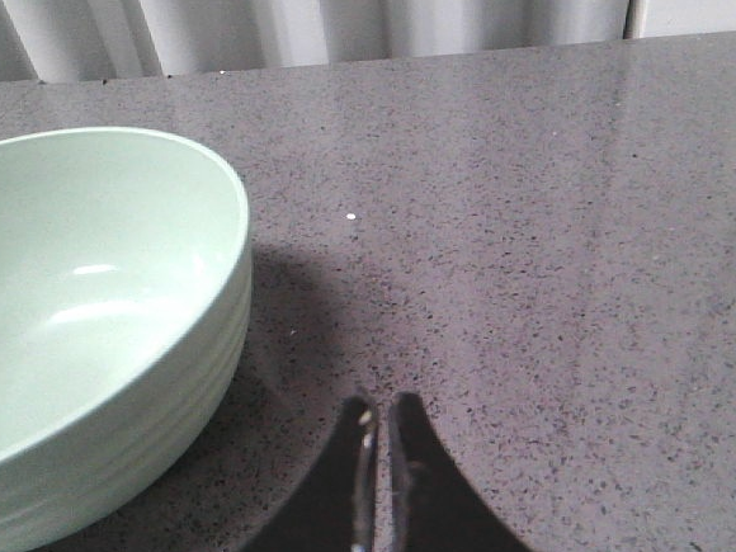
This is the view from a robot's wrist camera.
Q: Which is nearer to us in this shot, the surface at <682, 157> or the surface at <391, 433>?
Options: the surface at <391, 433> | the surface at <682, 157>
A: the surface at <391, 433>
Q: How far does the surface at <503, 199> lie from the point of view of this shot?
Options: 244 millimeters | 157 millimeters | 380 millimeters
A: 380 millimeters
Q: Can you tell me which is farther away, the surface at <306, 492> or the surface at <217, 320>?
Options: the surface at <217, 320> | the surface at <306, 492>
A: the surface at <217, 320>
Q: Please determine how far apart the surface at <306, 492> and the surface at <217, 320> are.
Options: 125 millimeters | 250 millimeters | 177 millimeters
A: 125 millimeters
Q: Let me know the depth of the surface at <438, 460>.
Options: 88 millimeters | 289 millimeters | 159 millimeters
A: 88 millimeters
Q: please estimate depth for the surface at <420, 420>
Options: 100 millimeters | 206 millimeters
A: 100 millimeters
